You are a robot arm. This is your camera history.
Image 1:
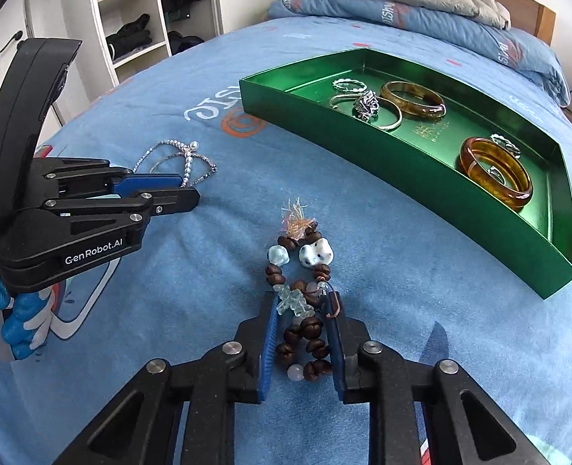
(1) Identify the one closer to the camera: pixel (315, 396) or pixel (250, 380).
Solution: pixel (250, 380)
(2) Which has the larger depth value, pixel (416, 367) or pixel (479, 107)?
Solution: pixel (479, 107)
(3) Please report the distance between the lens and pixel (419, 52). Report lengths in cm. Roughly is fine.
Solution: 43
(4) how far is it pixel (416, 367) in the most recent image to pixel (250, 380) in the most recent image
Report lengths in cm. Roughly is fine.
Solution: 5
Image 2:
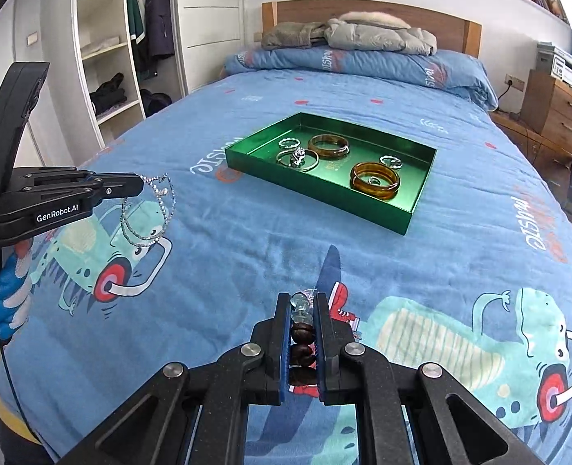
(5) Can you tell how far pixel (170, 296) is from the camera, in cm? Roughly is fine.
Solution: 25
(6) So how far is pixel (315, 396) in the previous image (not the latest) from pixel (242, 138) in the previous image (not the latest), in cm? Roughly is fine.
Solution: 19
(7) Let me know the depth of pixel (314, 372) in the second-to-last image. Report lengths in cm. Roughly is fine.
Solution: 9
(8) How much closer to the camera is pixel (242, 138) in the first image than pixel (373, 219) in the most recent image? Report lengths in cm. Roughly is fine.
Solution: 9
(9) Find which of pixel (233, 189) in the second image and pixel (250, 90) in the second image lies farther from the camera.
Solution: pixel (250, 90) in the second image
